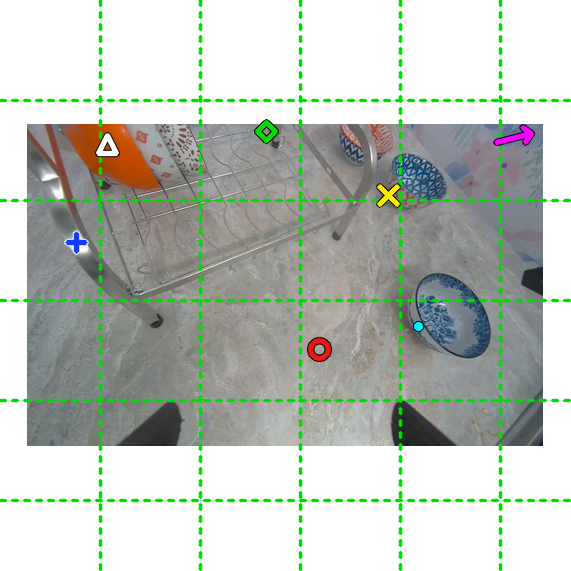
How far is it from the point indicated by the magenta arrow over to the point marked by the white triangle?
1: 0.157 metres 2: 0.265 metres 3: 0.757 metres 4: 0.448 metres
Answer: 3
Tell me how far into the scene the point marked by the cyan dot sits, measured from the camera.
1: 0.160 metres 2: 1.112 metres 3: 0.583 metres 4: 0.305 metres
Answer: 4
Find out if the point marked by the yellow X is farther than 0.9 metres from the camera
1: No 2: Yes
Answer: 1
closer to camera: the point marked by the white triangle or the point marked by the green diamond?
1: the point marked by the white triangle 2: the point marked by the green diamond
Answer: 1
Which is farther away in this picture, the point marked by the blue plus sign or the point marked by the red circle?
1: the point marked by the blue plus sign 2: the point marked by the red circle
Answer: 2
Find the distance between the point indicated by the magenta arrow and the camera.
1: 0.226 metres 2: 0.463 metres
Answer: 2
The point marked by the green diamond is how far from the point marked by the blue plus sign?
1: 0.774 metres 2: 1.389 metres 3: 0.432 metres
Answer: 3
